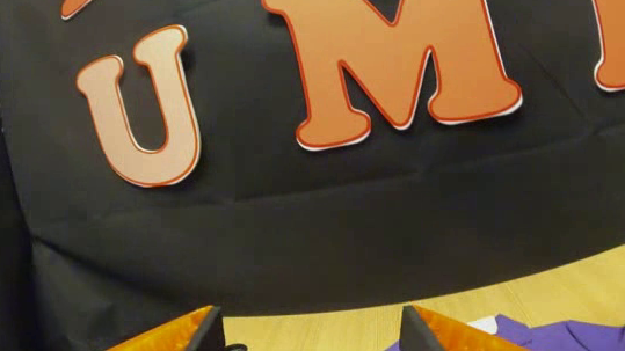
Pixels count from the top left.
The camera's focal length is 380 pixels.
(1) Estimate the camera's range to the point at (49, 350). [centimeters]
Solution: 74.4
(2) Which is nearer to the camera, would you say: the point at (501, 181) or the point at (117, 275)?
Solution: point at (501, 181)
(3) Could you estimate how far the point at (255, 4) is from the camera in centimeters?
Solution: 57.3
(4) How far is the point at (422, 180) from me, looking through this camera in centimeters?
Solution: 60.8
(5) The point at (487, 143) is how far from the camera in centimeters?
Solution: 56.4
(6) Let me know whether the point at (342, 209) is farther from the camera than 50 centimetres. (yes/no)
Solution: Yes
